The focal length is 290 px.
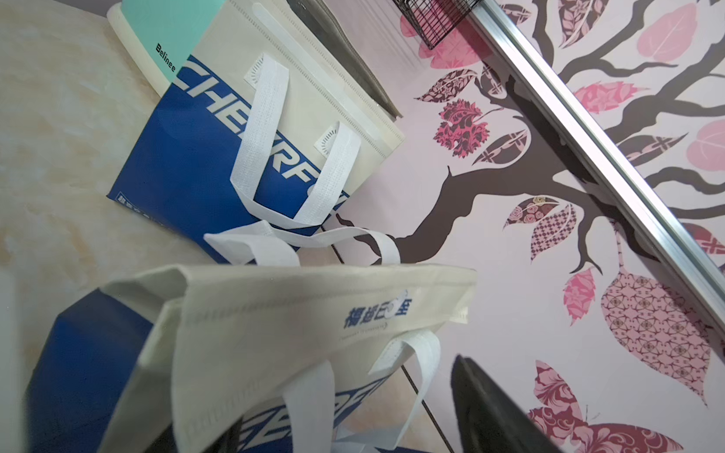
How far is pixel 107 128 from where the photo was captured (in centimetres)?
35.8

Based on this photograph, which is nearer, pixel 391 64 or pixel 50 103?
pixel 50 103

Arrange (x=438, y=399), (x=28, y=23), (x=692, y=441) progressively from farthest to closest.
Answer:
1. (x=438, y=399)
2. (x=692, y=441)
3. (x=28, y=23)

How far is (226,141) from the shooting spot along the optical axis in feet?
0.90

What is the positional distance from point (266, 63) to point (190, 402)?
25.0cm

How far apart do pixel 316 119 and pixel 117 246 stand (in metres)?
0.25

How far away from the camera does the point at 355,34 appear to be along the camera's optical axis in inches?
20.80

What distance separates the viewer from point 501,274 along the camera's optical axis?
49.2 centimetres

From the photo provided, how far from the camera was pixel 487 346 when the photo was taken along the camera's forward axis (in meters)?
0.53

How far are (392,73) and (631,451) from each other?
0.65m

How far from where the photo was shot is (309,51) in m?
0.25

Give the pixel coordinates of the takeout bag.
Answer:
[302, 320]

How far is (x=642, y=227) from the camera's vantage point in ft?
1.22

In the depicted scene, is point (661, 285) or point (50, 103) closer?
point (50, 103)

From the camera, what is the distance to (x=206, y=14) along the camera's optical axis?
37.4 centimetres

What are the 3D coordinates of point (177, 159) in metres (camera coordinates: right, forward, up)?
(-0.182, 0.277, 0.062)

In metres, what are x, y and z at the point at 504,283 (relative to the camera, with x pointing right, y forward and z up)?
(0.229, 0.493, -0.085)

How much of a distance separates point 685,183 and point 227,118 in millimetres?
529
